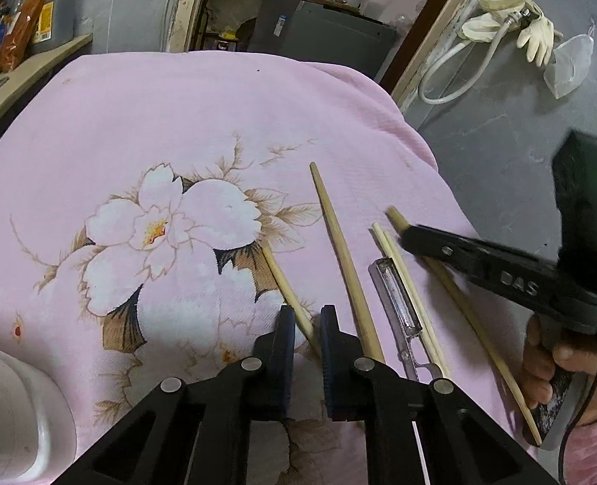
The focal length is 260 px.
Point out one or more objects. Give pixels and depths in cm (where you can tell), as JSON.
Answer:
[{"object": "white cup", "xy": [14, 407]}, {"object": "grey floor", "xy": [494, 131], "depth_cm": 55.7}, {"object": "longer chopstick", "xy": [341, 254], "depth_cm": 15.3}, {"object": "pink flowered cloth", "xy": [133, 131], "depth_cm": 15.3}, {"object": "metal peeler", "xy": [396, 297], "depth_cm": 14.6}]

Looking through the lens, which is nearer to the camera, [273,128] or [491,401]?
[491,401]

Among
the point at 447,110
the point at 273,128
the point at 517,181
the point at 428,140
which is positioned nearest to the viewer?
the point at 273,128

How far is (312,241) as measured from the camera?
6.06 inches

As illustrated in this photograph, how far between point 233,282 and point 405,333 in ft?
0.32

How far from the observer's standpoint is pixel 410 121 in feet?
2.66

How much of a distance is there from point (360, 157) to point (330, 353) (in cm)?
18.6

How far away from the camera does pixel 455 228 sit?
0.21 m

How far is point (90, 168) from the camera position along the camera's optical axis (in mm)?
125

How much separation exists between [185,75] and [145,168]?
15.2 centimetres

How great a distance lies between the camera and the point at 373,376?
0.07m

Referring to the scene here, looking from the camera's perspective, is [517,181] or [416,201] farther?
[517,181]

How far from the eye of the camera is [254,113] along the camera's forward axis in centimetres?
20.9

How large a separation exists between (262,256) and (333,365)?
72mm

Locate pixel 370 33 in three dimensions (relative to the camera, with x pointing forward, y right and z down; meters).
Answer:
(0.807, 0.295, -0.889)

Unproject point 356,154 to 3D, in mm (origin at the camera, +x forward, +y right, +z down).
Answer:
(224, 52, -80)

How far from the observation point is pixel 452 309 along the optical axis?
0.15 meters

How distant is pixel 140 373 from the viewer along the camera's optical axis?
0.08 meters
